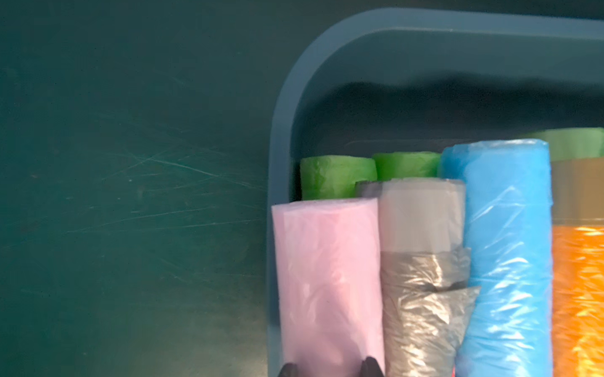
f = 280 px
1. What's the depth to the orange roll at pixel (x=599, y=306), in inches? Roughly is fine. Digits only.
4
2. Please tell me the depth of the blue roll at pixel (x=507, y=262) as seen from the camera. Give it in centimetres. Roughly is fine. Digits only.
10
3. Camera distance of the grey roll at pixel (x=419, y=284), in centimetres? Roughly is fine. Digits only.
10
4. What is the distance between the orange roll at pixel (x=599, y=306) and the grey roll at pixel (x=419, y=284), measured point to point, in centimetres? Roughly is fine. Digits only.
8
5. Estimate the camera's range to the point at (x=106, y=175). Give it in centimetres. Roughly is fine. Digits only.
18
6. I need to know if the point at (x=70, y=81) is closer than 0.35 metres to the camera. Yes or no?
yes
